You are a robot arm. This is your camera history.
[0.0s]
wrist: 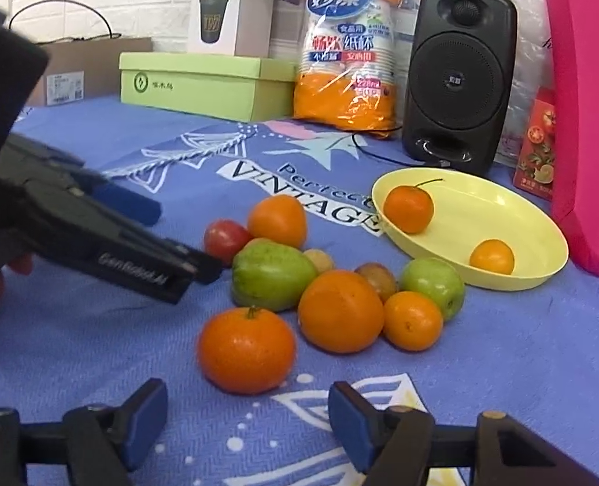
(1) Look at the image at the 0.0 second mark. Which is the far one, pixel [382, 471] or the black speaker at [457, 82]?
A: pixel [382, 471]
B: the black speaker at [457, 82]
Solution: B: the black speaker at [457, 82]
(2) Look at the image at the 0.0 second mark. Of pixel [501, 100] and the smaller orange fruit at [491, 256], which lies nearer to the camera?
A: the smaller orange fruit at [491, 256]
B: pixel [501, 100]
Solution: A: the smaller orange fruit at [491, 256]
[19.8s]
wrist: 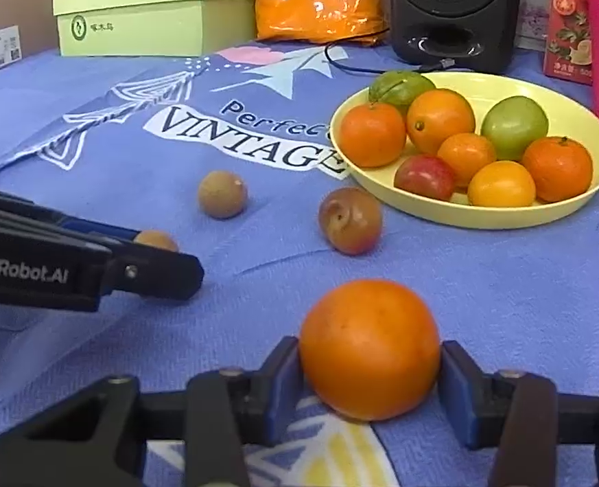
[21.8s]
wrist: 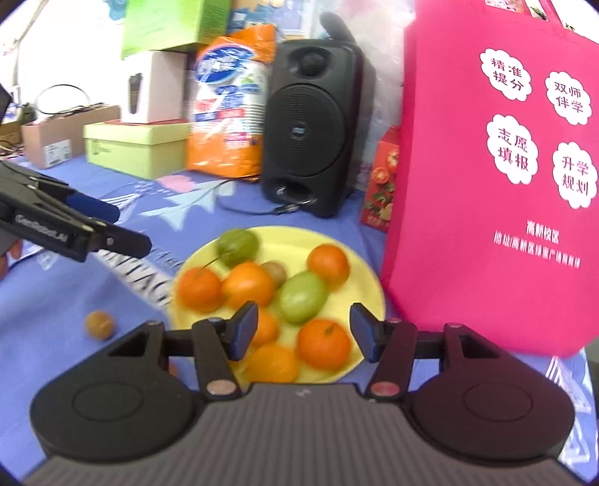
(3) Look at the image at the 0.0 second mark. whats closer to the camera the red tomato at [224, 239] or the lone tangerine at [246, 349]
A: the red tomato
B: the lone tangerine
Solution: B: the lone tangerine
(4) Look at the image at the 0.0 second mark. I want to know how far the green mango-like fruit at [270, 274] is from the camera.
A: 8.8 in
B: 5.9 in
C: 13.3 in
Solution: A: 8.8 in
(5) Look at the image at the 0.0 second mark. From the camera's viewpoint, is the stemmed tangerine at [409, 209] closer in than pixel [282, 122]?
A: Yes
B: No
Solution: A: Yes
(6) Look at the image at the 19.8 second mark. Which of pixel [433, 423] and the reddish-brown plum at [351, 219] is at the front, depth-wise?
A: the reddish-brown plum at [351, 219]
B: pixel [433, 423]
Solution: B: pixel [433, 423]
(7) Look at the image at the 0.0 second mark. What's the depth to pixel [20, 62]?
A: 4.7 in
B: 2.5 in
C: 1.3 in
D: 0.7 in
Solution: A: 4.7 in
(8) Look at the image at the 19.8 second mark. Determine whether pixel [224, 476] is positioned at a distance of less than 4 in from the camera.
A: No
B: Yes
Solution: B: Yes
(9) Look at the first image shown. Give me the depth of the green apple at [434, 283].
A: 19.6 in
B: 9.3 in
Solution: B: 9.3 in
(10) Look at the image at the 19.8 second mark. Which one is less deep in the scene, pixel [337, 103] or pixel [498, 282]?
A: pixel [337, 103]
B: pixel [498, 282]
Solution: B: pixel [498, 282]
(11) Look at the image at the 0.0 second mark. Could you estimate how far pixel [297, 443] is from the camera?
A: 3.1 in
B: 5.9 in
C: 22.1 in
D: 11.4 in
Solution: B: 5.9 in
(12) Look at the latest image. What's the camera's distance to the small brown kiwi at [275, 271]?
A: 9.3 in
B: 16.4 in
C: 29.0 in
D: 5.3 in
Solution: A: 9.3 in
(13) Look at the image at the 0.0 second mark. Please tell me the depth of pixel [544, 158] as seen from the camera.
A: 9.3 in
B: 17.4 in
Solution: B: 17.4 in
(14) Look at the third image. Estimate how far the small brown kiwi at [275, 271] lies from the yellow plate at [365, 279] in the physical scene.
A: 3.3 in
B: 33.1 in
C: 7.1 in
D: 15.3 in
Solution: A: 3.3 in
